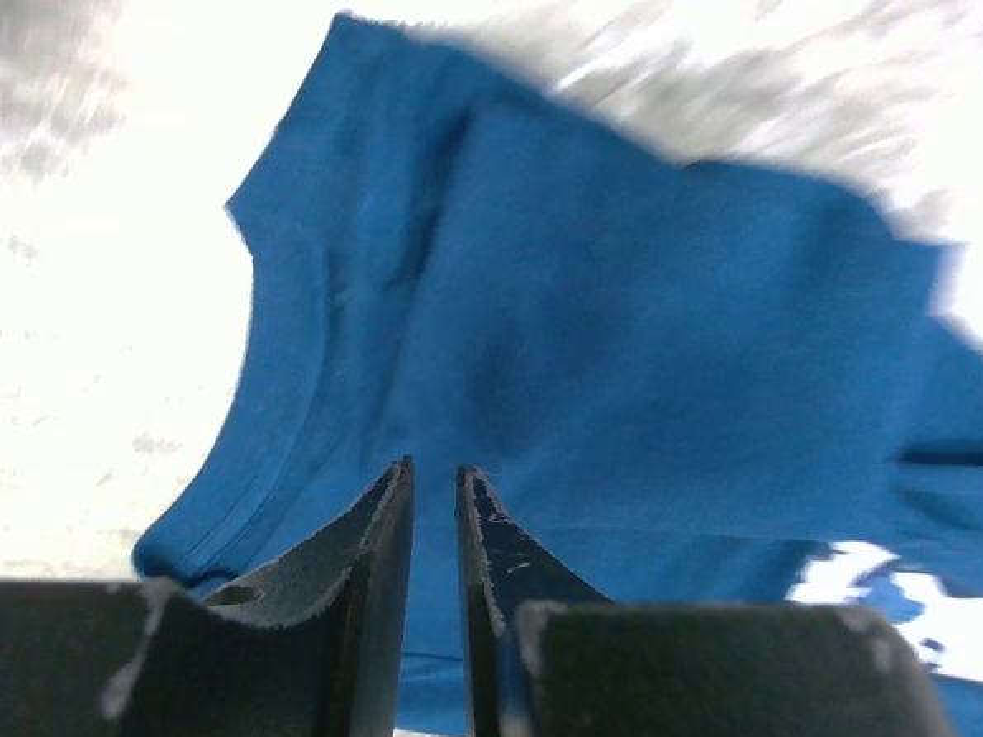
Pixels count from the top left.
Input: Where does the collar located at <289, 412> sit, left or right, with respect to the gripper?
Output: Left
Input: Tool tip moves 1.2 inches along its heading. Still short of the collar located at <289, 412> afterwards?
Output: Yes
